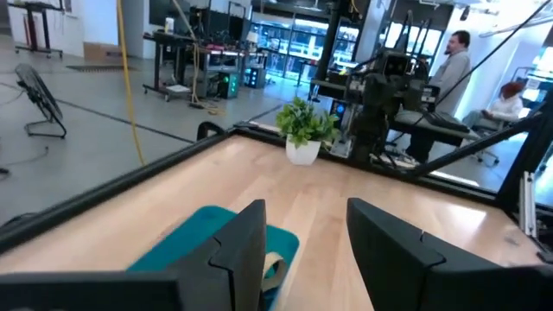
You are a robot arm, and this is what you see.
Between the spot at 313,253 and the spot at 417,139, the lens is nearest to the spot at 313,253.
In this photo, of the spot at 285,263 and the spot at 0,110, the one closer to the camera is the spot at 285,263.
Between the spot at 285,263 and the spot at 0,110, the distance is three hundred fifty-eight centimetres.
